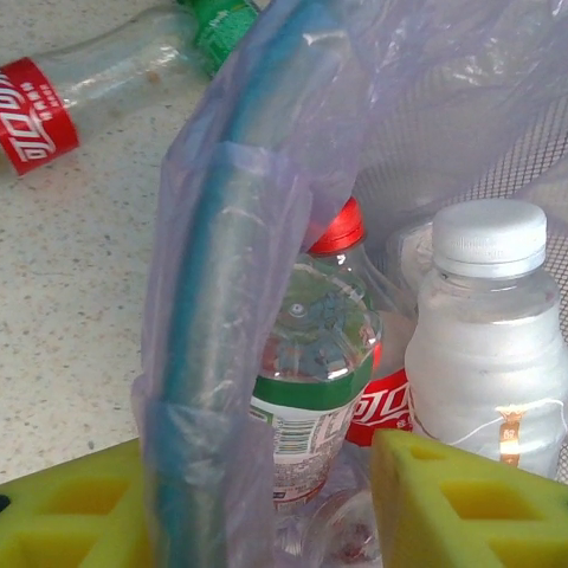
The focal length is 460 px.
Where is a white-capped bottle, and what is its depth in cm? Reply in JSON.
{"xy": [490, 343], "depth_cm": 16.8}
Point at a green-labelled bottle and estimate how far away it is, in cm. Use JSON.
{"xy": [316, 366], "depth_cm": 15.1}
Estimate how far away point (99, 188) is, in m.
0.34
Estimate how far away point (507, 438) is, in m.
0.18
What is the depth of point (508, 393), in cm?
17.0
